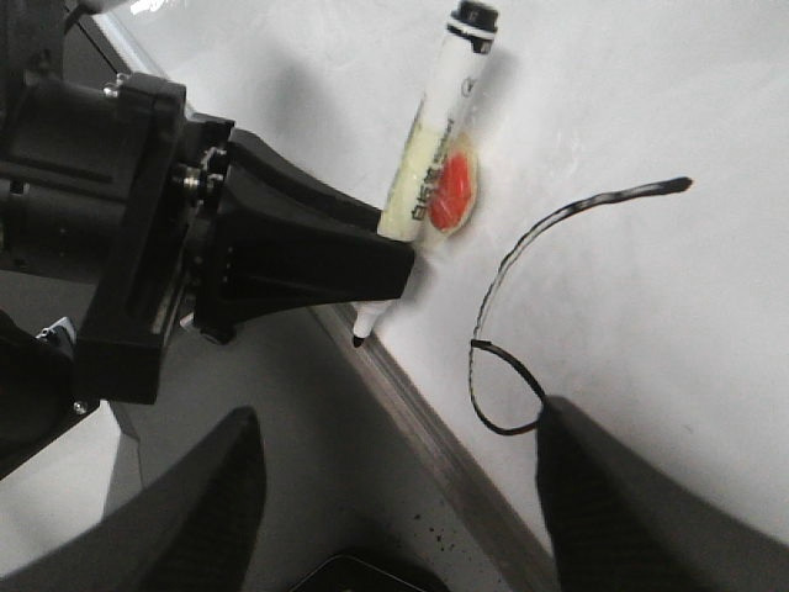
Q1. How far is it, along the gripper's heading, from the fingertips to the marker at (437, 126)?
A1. roughly 11.4cm

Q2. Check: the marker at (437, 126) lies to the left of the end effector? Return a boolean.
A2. false

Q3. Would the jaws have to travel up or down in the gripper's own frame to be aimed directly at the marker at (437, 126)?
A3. up

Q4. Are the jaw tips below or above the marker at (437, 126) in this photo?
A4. below

